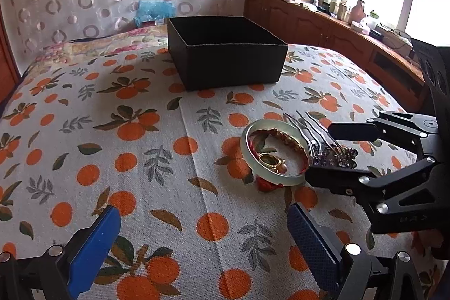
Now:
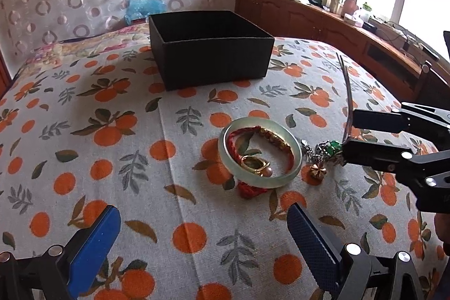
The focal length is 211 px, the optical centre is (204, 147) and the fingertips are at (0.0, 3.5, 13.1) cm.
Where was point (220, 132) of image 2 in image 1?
[241, 132]
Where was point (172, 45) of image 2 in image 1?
[195, 48]
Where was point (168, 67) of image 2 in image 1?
[189, 69]
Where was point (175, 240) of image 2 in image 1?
[199, 228]
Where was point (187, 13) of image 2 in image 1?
[204, 18]
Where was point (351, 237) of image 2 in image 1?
[357, 231]
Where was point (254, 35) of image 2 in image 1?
[270, 42]
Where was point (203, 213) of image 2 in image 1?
[225, 204]
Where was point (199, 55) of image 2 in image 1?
[219, 59]
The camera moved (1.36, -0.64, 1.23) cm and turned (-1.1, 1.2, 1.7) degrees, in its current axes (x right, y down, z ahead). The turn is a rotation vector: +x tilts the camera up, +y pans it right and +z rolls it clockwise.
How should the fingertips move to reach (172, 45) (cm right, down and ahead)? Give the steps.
Same point in image 1: (195, 48)
Lens distortion: too large to triangulate
Depth: about 17.9 cm
Right of the camera: about -3.0 cm
Down from the camera: about -9.5 cm
From the fingertips = (right, down, depth) - fingertips = (-3.0, -9.5, 17.9) - (0.0, 3.5, 13.1) = (-3.0, -13.0, 4.8) cm
Would closing now pinch that exact spot? no
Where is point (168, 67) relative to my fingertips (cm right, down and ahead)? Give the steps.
Same point in image 1: (189, 69)
Lens distortion: too large to triangulate
Depth: about 19.7 cm
Right of the camera: about -3.6 cm
Down from the camera: about -7.9 cm
From the fingertips = (right, down, depth) - fingertips = (-3.6, -7.9, 19.7) - (0.0, 3.5, 13.1) = (-3.6, -11.4, 6.6) cm
Would closing now pinch that exact spot? no
